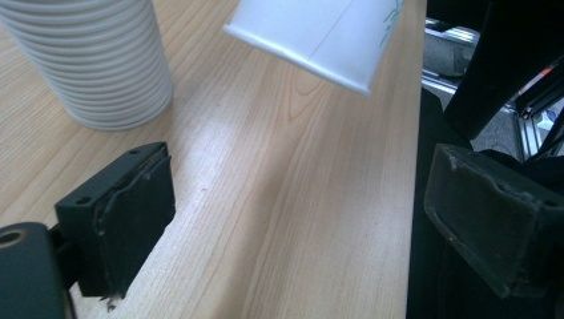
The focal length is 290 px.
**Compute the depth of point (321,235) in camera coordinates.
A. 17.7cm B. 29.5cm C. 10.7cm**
A

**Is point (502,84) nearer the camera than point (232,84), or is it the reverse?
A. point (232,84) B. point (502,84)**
A

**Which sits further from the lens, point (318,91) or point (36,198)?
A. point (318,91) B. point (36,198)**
A

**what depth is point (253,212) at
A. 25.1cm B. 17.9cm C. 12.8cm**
B

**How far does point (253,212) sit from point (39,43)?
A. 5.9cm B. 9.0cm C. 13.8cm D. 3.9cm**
C

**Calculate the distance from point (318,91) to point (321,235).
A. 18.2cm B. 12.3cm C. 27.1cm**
B

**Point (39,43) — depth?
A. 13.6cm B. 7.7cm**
A

